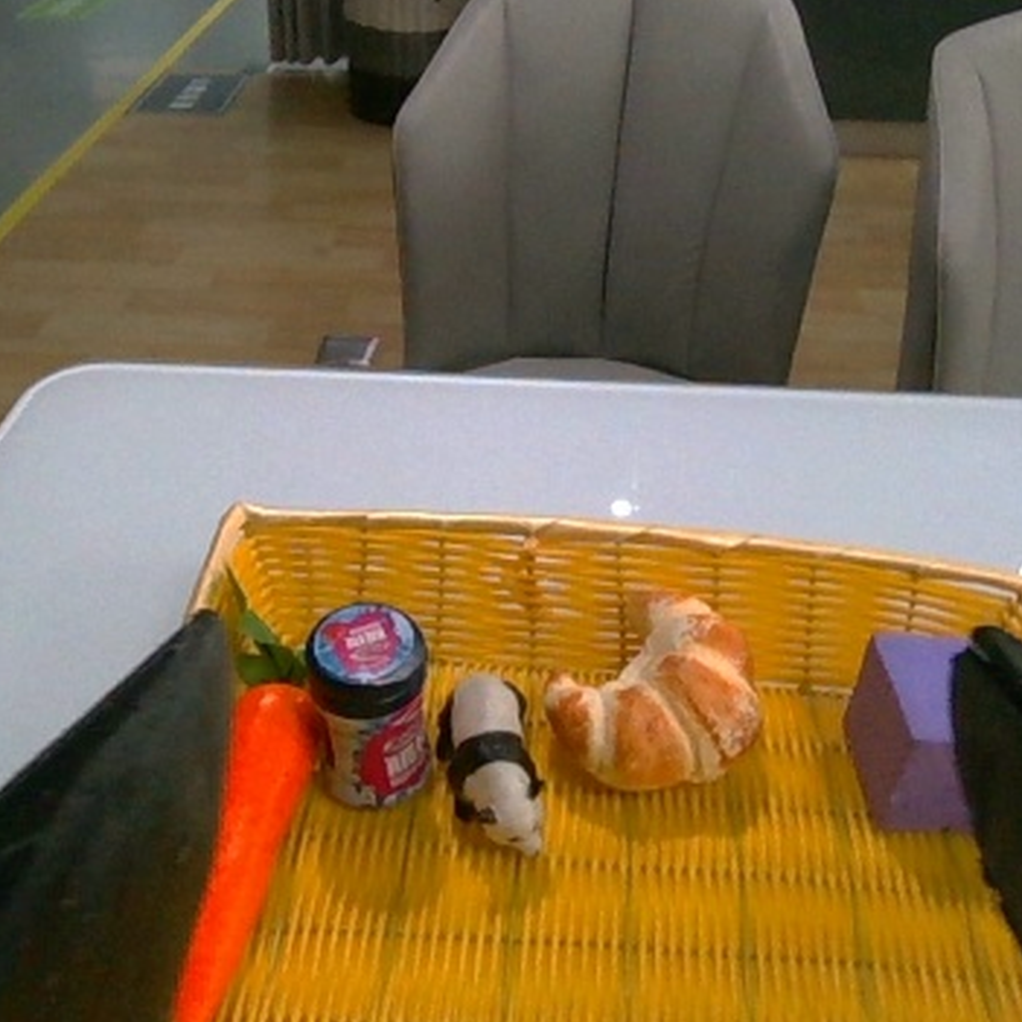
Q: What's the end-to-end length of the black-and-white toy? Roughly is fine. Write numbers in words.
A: Three inches.
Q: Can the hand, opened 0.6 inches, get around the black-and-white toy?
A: Nope.
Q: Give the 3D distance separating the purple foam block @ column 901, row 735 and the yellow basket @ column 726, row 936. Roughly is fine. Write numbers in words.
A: Four inches.
